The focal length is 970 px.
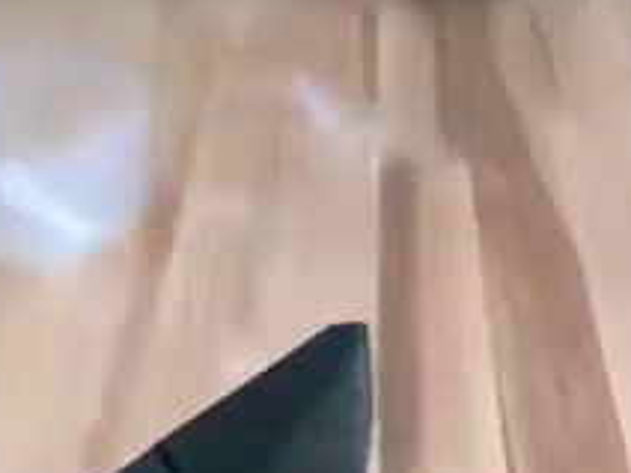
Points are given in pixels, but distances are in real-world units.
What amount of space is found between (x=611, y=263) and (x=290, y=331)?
0.144 m

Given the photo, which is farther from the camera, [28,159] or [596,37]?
[596,37]

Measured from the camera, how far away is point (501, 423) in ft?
1.147

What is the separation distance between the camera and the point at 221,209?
45.2cm

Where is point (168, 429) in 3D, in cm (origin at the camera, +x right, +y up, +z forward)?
(-4.9, -6.8, 35.7)

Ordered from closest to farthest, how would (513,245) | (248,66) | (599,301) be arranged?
(599,301) < (513,245) < (248,66)

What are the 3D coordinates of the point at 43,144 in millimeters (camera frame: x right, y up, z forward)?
(-109, 39, 422)

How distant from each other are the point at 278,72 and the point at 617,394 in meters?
0.276

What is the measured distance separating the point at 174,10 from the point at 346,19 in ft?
0.342

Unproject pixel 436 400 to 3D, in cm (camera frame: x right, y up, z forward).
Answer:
(4.6, -6.1, 36.0)

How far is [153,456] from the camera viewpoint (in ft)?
0.256

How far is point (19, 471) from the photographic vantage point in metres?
0.347

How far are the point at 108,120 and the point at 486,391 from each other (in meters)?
0.189

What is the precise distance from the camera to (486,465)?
1.103 ft

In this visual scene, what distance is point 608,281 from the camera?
40.6 cm

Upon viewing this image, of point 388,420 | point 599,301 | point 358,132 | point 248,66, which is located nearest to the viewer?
point 388,420

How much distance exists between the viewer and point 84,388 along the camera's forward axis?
0.374 metres

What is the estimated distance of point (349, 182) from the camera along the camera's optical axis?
18.32 inches

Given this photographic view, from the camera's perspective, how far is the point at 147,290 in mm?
413

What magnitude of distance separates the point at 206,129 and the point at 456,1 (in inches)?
8.00

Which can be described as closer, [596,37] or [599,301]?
[599,301]

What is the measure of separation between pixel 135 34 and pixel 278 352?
27.2 cm

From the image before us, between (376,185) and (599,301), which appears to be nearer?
(599,301)
